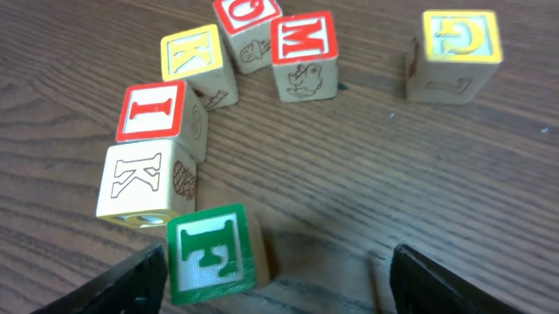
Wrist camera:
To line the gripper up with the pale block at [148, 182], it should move 0.050 meters to the left and 0.015 meters up.
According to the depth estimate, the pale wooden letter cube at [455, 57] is 0.118 meters from the camera.
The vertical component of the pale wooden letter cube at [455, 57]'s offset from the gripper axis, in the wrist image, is 0.060 meters up.
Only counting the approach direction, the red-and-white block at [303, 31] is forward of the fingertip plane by 0.073 meters.
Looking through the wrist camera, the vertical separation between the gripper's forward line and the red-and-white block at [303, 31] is 0.069 meters up.
